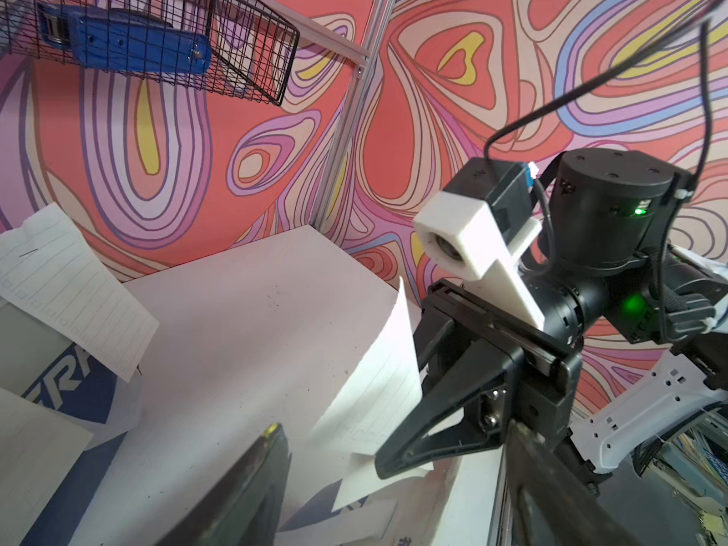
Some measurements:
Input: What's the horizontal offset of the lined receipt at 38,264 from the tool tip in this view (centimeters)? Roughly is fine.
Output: left by 27 centimeters
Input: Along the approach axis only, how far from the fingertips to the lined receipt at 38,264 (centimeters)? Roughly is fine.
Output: 15 centimeters
